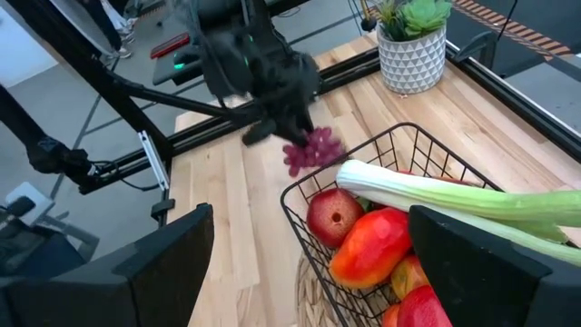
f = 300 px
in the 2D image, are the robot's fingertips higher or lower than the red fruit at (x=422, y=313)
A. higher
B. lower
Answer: A.
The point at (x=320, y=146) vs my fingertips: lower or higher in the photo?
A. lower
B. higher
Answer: B.
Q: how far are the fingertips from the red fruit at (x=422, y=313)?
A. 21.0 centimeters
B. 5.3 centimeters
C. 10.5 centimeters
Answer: A.
